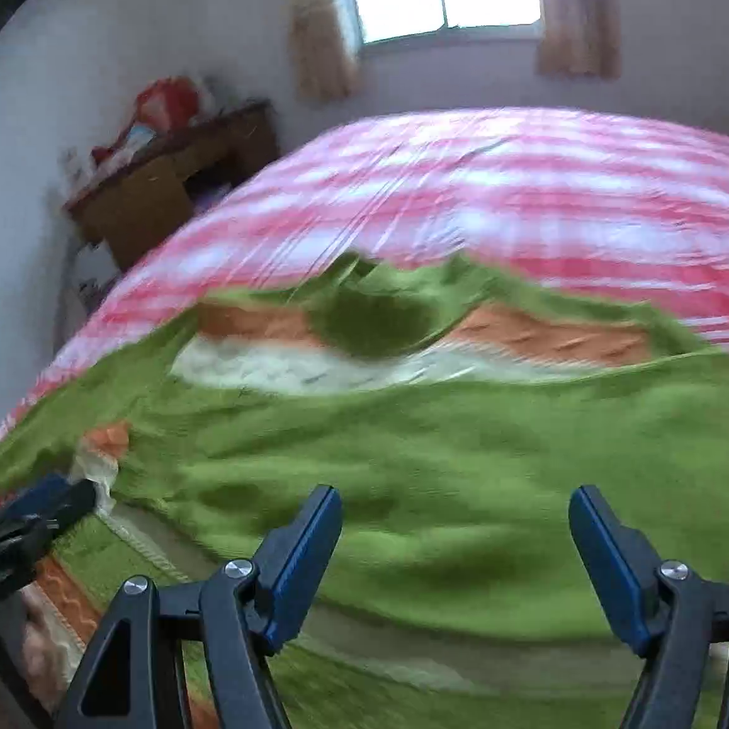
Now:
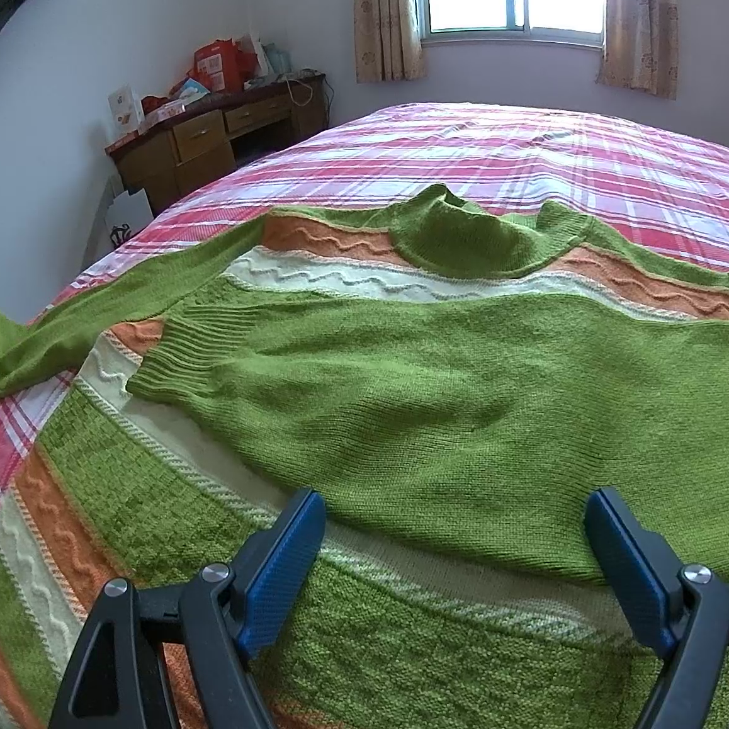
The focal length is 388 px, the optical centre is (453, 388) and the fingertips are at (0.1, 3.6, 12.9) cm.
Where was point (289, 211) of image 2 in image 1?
[217, 300]
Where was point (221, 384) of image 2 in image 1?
[178, 495]
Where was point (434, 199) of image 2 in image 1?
[343, 270]
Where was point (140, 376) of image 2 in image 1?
[119, 484]
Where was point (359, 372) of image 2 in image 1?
[277, 477]
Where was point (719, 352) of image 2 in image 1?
[621, 406]
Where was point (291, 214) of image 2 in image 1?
[219, 304]
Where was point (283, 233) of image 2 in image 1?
[216, 321]
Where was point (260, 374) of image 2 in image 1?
[204, 484]
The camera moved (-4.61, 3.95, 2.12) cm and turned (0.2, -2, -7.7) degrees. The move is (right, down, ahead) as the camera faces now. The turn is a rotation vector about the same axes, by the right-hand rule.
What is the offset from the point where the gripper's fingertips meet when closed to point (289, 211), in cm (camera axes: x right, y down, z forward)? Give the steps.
Same point in image 1: (217, 300)
Lens distortion: too large to triangulate
Estimated depth ≈ 26.8 cm
Right of the camera ≈ -13.2 cm
Down from the camera ≈ -14.2 cm
Offset = (right, down, depth) - fingertips = (-13.2, -14.2, 26.8) - (0.1, 3.6, 12.9) = (-13.3, -17.8, 13.9) cm
Would the fingertips close on that exact spot? no
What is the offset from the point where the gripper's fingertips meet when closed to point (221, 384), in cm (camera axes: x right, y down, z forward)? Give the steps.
Same point in image 1: (178, 495)
Lens distortion: too large to triangulate
Estimated depth ≈ 14.4 cm
Right of the camera ≈ -9.9 cm
Down from the camera ≈ -0.1 cm
Offset = (right, down, depth) - fingertips = (-9.9, -0.1, 14.4) - (0.1, 3.6, 12.9) = (-10.0, -3.7, 1.5) cm
Would the fingertips close on that exact spot? no
